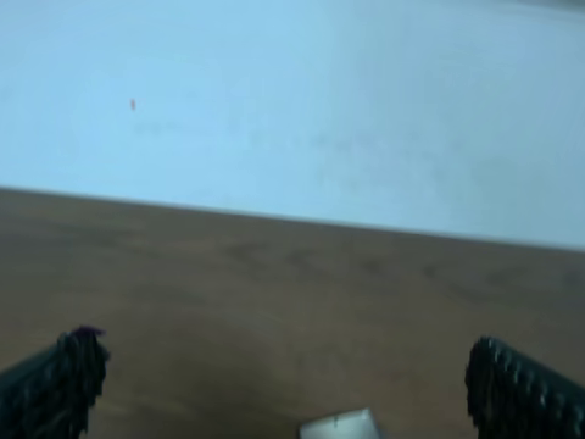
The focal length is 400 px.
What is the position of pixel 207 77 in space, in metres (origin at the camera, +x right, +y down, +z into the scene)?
(-0.117, -0.195, 0.541)

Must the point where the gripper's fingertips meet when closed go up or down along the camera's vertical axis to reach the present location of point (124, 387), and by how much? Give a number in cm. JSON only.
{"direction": "down", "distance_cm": 13.1}

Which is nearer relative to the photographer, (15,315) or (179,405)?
(179,405)

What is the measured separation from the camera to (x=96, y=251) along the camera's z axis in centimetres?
53.9

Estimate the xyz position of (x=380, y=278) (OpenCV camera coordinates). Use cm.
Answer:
(12.6, 8.5, 57.2)

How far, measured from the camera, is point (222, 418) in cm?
37.3

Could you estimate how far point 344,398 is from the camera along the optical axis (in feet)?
1.340

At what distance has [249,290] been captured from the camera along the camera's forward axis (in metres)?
0.516

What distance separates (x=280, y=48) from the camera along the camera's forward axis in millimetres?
521

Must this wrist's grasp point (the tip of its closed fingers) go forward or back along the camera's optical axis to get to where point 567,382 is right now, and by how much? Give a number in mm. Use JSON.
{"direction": "back", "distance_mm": 22}

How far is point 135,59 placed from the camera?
20.76 inches

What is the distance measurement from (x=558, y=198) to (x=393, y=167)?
287 millimetres

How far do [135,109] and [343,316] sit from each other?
0.408 metres

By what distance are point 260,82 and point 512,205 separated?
1.494ft

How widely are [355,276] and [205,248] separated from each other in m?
0.220

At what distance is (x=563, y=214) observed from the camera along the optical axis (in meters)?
0.671

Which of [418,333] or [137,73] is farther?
[137,73]

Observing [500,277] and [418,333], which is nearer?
[418,333]

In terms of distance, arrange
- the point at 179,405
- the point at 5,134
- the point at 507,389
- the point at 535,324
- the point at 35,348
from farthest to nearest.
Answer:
the point at 5,134, the point at 535,324, the point at 35,348, the point at 179,405, the point at 507,389

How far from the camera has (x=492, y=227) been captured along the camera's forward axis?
68.3cm

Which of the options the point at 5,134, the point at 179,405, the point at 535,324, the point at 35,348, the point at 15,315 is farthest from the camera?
the point at 5,134

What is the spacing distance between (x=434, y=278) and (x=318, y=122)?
286 millimetres

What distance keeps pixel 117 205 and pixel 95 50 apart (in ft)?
0.764

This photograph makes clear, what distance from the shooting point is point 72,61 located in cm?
52.9

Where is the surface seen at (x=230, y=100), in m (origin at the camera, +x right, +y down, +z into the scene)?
(-0.087, -0.168, 0.558)

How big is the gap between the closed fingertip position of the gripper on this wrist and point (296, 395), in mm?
341

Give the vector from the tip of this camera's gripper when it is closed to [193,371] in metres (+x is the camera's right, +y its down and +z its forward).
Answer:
(-0.101, 0.124, 0.315)
